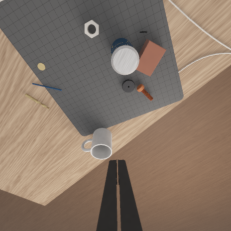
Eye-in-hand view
Q1. With respect to the gripper, is the bolt at x=144, y=91 located on the left or on the right? Reply in plain English.
A1. I'd say right.

Q2. Side offset from my fingertips to the gear? No need to be exact. Reply in plain English.
A2. I'd say 0.04m right.

Q3. Looking at the image, how far left or right of the fingertips is the coin? No need to be exact. Reply in plain English.
A3. 0.20m left, more or less.

Q4. gripper to the block: go left or go right? Reply in plain English.
A4. Right, as far as I can tell.

Q5. The can is on the left or the right of the end effector? Reply in plain English.
A5. My answer: right.

Q6. How far does the arm still need to advance before the fingertips are even with the block? No need to be exact. Reply in plain English.
A6. Something like 0.29m.

Q7. Report the distance the bolt at x=144, y=91 lies ahead of the fingertips along the gripper's heading. No need to be exact. Reply in plain English.
A7. Approximately 0.31m.

Q8. Euclidean distance, fingertips → the mug? No need to be exact. Reply in plain English.
A8. Roughly 0.34m.

